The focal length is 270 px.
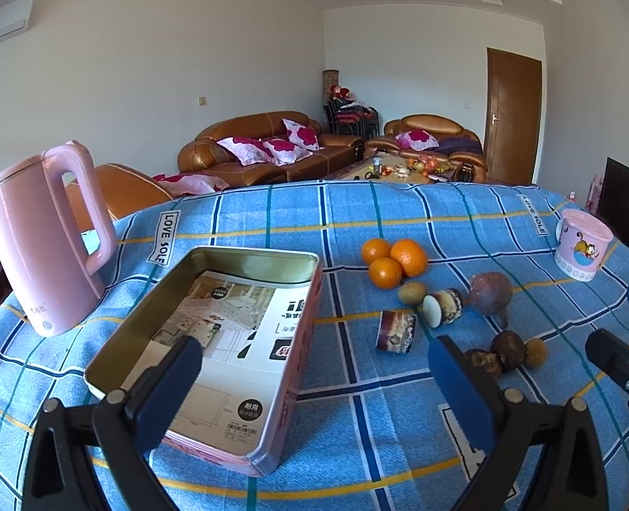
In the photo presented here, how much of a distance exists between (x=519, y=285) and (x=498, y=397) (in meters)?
0.291

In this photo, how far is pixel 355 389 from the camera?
18.6cm

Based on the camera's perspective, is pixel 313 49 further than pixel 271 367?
Yes

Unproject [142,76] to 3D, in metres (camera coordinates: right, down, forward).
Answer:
(-1.442, -1.515, 1.578)

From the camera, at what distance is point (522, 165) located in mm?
3091

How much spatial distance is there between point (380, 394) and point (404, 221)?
0.860 feet

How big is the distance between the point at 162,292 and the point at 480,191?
19.48 inches

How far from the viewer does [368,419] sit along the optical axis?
0.163 m

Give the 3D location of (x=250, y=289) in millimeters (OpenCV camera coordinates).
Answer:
(-71, 38, 293)

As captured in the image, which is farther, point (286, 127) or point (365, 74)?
point (365, 74)

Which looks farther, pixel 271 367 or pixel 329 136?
pixel 329 136

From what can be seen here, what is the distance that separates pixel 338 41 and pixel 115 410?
490.2 cm

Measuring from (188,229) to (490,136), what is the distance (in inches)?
170.22

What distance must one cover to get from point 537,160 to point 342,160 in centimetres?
307.7

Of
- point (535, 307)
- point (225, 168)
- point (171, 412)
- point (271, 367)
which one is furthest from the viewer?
point (225, 168)

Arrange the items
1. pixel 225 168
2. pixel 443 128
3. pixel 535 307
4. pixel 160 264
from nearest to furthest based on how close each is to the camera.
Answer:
pixel 535 307, pixel 160 264, pixel 225 168, pixel 443 128

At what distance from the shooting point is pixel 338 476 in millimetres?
128

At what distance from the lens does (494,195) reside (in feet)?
1.293

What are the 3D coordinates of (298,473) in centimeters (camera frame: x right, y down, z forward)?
(-1.0, 13.9, 13.2)

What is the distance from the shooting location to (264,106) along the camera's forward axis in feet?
9.580

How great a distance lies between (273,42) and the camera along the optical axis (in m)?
2.679

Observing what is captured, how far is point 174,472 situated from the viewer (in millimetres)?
122

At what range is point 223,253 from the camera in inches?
11.56
